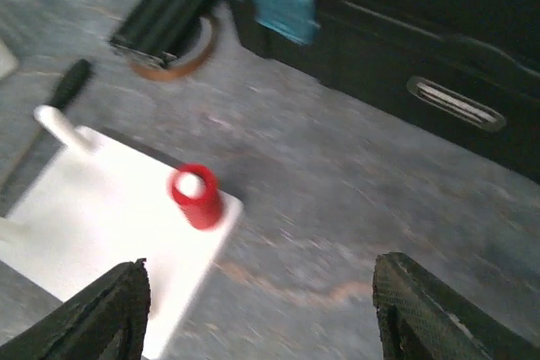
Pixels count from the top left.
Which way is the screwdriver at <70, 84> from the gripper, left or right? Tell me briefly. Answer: Looks like left.
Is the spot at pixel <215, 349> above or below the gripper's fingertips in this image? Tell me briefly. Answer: The spot at pixel <215, 349> appears below the gripper's fingertips in the image.
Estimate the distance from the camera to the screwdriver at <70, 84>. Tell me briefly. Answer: About 35.4 cm from the camera.
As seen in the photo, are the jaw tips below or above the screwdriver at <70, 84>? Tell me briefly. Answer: The jaw tips appear below the screwdriver at <70, 84> in the photo.
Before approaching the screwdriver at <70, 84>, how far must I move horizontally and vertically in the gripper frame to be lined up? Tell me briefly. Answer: Go 17.3 cm to the left and 3.4 cm down.
